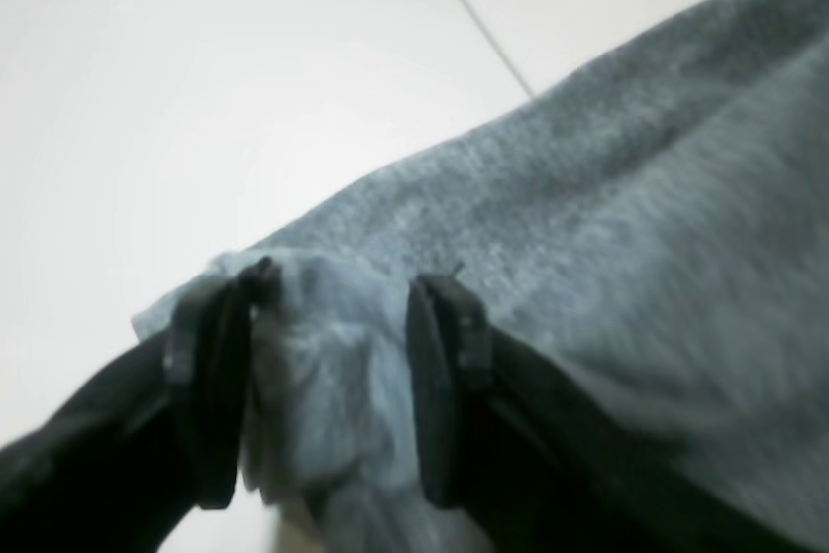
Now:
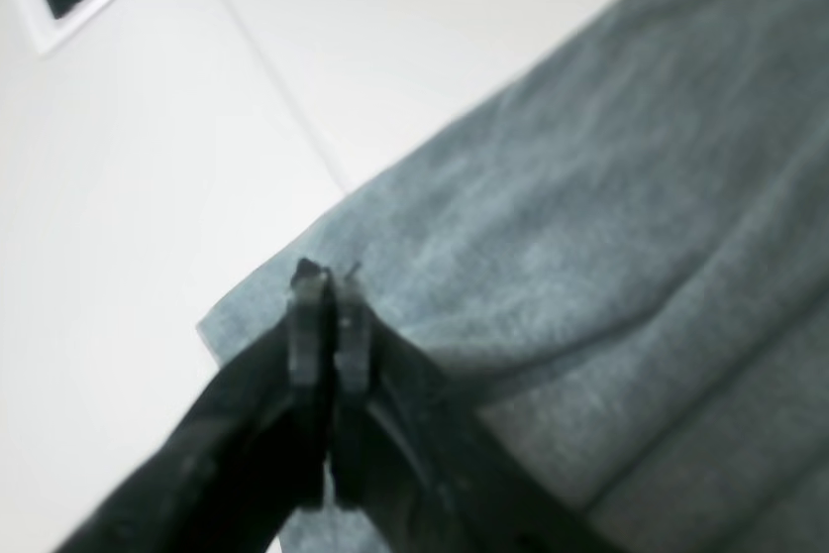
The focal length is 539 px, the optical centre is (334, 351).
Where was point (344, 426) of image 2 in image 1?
on the gripper
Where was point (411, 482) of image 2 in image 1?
on the gripper
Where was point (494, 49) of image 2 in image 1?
out of view
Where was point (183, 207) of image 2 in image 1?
out of view
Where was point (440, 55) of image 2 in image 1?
out of view
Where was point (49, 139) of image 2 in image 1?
out of view
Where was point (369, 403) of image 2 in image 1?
on the gripper
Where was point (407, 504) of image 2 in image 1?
on the gripper
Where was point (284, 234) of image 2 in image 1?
out of view
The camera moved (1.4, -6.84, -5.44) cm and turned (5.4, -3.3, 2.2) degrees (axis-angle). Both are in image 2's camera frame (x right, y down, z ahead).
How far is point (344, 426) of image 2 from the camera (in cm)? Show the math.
In image 1: it moves with the camera, so can't triangulate
Estimated depth ≈ 8.8 cm
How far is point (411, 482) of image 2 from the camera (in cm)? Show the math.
In image 1: it moves with the camera, so can't triangulate
Estimated depth ≈ 7.5 cm
